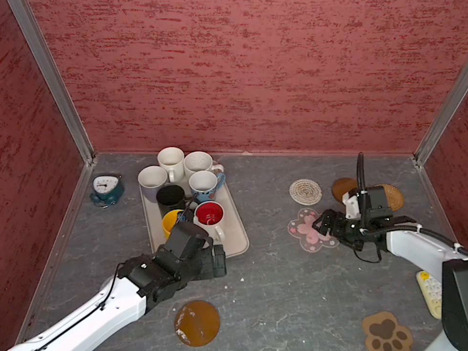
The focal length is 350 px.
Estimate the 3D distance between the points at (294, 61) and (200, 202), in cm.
48.0
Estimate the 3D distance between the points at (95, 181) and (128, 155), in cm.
18.2
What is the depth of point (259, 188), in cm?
115.1
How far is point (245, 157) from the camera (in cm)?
123.9
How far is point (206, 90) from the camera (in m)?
1.063
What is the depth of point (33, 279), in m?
0.979
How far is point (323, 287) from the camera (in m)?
0.933
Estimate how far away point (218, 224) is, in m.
0.966
